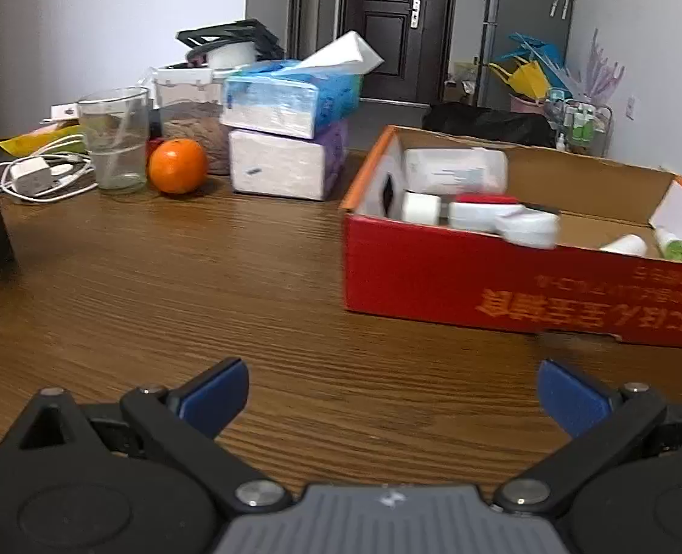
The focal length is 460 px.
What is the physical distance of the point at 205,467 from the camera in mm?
69

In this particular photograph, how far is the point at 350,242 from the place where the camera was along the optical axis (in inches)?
10.53

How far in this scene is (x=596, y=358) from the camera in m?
0.258

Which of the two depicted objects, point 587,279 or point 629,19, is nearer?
point 587,279

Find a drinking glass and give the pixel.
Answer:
(114, 140)

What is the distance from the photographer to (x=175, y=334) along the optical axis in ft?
0.903

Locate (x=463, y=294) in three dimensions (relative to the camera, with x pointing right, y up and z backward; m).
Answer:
(0.074, -0.011, -0.270)

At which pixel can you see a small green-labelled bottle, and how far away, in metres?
(679, 247), 0.329 metres

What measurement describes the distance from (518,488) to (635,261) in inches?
8.99

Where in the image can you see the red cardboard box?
[550,295]

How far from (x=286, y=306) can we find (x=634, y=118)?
1.800 metres

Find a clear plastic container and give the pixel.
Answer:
(454, 171)

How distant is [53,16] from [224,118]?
10.973 ft

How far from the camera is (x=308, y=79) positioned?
401 millimetres

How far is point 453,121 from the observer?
1.455m

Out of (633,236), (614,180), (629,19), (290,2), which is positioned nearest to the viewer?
(633,236)

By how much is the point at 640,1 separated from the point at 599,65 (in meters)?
0.523

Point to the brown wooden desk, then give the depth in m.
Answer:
[155, 307], 0.297 m

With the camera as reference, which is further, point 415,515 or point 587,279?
point 587,279

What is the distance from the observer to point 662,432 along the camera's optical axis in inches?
2.98

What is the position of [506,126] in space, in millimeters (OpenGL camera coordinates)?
(563, 517, -1432)

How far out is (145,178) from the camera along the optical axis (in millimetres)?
477
